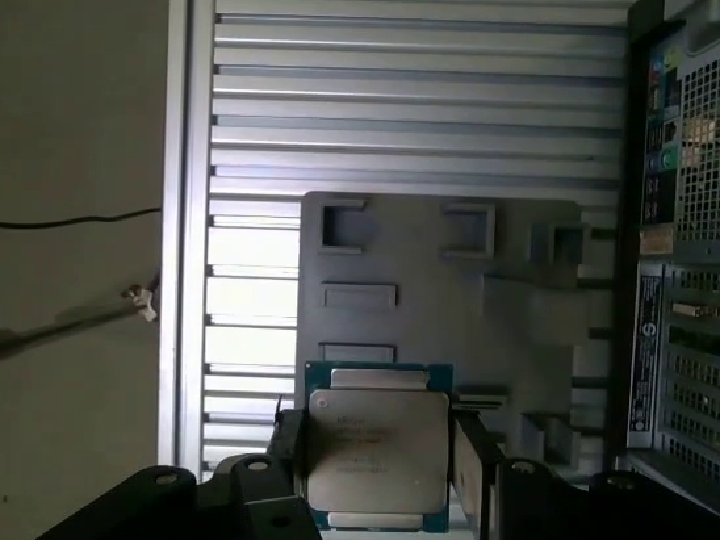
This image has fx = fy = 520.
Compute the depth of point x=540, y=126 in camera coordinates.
approx. 41.2 centimetres

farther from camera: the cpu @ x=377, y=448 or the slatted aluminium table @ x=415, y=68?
the slatted aluminium table

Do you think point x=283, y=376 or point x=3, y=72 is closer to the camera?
point x=283, y=376

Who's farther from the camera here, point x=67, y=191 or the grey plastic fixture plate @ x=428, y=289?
point x=67, y=191

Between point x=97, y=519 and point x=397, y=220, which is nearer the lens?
point x=97, y=519

